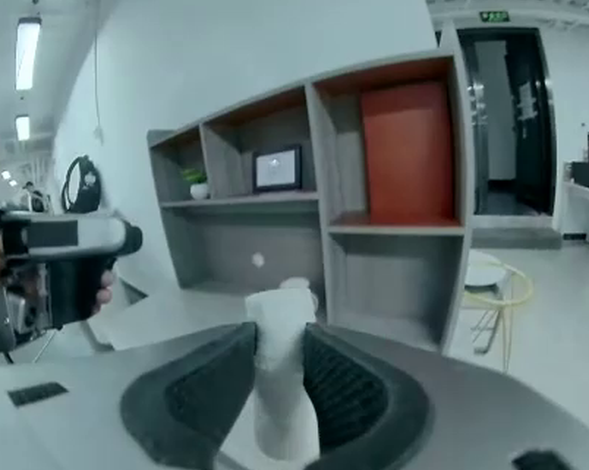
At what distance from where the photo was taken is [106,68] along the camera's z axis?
95.9 centimetres

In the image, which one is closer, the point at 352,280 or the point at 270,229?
the point at 352,280

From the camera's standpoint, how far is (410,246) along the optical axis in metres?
0.498

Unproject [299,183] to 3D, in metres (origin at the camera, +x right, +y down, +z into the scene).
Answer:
(0.014, -0.131, 0.555)

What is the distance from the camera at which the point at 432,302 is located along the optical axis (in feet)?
1.632

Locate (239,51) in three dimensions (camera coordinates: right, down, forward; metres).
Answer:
(-0.162, -0.550, 0.526)

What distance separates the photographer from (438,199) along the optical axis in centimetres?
40.3

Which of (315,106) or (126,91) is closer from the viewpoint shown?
(315,106)

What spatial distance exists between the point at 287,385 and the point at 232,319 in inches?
22.65

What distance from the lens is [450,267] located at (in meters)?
0.402

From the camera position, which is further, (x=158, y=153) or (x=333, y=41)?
(x=158, y=153)

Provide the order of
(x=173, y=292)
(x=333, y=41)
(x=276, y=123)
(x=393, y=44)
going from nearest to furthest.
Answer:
(x=393, y=44) < (x=333, y=41) < (x=276, y=123) < (x=173, y=292)

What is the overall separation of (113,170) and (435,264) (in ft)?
5.872

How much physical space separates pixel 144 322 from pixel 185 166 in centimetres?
58.8

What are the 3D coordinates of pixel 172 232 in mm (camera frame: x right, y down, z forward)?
(-471, -6, 783)

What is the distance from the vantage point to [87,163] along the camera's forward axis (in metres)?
1.307

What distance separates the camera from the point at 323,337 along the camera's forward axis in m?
0.101

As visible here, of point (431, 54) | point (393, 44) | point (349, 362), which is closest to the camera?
point (349, 362)

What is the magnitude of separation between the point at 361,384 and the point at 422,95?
1.586 ft

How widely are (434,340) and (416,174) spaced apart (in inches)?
14.96

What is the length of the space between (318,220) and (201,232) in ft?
1.696

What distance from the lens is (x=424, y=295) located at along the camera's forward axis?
513 mm

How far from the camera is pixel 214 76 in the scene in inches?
23.46
